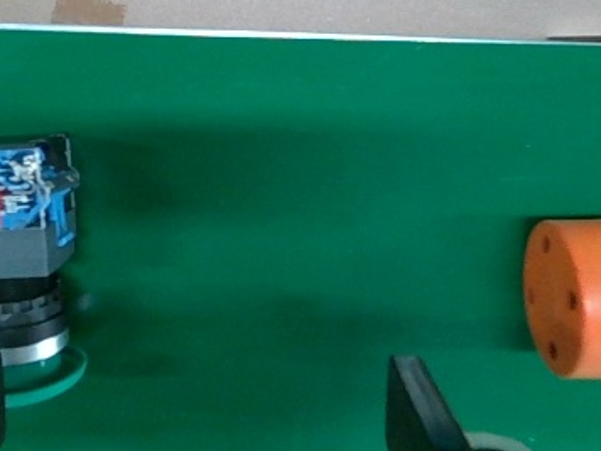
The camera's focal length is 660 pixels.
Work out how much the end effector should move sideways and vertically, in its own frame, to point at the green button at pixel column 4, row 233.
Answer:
Left 54 millimeters; up 31 millimeters.
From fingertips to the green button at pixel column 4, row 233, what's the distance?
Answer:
65 millimeters.
